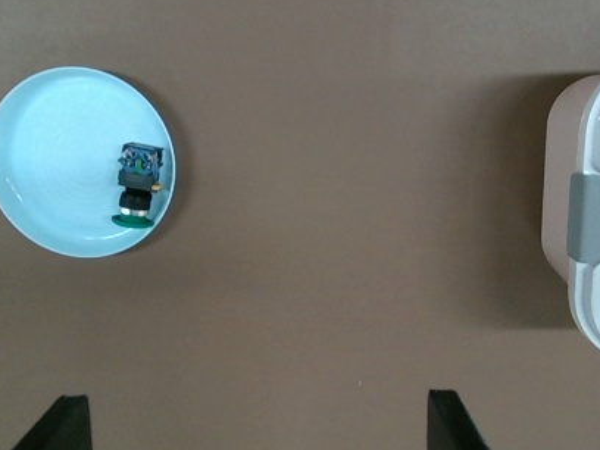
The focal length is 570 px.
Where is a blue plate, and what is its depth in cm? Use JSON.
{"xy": [61, 128], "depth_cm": 55.4}
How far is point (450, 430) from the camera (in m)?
0.13
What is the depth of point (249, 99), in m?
0.55
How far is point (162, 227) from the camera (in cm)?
57.3
